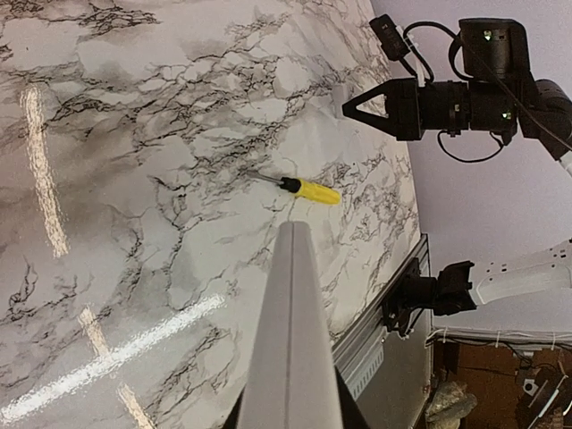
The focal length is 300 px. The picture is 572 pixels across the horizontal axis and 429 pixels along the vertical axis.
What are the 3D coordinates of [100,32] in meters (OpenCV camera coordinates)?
(-0.139, -0.136, 0.159)

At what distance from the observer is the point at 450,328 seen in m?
0.725

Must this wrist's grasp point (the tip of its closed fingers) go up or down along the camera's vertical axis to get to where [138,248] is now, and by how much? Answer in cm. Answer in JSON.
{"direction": "up", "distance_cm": 3.4}

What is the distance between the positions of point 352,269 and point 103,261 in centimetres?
32.2

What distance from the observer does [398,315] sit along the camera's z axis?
1.668 feet

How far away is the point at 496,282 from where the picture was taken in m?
0.406

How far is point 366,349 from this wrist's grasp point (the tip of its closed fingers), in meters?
0.395

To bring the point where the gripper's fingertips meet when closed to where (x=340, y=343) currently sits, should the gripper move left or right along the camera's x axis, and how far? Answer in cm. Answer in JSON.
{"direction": "right", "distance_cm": 6.6}

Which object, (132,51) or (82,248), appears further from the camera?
(132,51)

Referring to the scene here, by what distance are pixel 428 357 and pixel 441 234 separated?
0.368 metres

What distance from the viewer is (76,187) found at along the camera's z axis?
156 mm

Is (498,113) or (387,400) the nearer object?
(498,113)

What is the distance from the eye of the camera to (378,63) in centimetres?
54.6

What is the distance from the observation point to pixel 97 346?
15.9 cm

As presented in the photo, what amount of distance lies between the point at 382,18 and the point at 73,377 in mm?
426

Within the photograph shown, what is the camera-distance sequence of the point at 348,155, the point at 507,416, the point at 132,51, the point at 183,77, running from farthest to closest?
the point at 507,416
the point at 348,155
the point at 183,77
the point at 132,51

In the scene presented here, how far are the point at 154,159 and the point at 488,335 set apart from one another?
84.1 centimetres

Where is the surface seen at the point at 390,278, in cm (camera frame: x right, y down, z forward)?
(17.8, 10.4, 52.1)

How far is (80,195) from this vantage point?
0.521ft

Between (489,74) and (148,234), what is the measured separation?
338mm

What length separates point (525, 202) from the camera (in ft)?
1.753

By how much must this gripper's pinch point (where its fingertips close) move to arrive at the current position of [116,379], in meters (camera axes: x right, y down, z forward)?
(-0.122, 0.056, 0.072)

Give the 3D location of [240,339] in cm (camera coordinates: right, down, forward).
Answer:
(-4.5, 10.6, 25.4)

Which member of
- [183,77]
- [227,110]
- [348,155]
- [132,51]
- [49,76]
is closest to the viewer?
[49,76]

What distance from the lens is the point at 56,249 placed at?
145 millimetres

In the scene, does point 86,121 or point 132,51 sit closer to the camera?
point 86,121

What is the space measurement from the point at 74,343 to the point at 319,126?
339 mm
